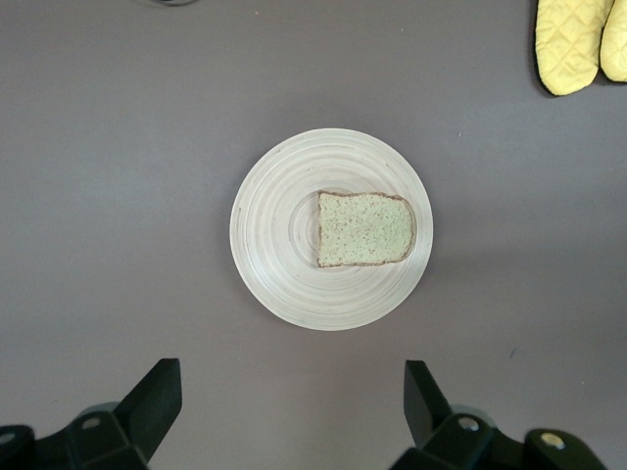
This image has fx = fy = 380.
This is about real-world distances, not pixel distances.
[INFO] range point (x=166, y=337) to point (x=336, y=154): 399 mm
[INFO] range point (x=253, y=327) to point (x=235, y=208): 199 mm
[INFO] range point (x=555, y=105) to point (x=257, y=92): 470 mm
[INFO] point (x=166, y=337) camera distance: 613 mm
